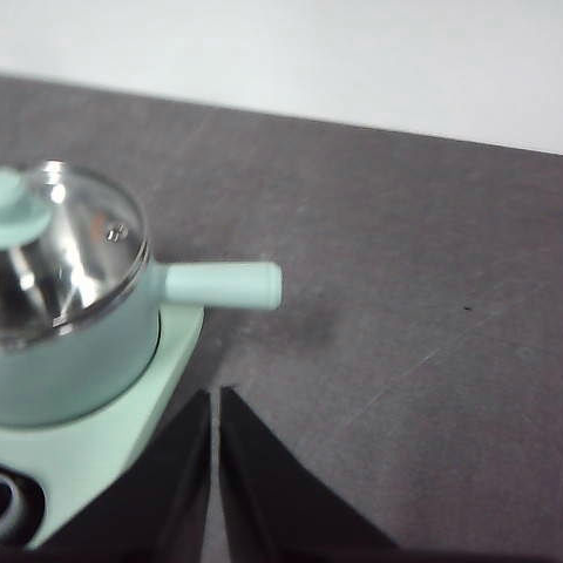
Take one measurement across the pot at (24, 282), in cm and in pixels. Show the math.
Real span ≈ 14.8 cm
Edges: (18, 171), (135, 378)
Span in pixels = √((135 − 18)² + (378 − 171)²) = 238 px
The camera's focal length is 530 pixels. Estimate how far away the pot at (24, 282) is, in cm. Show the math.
Distance from the camera = focal length × real span / span in pixels = 530 × 14.8 / 238 = 33.0 cm
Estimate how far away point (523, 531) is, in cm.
33.9
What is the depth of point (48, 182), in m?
0.351
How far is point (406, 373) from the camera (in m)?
0.426
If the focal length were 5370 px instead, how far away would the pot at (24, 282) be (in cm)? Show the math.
Distance from the camera = focal length × real span / span in pixels = 5370 × 14.8 / 238 = 333.9 cm
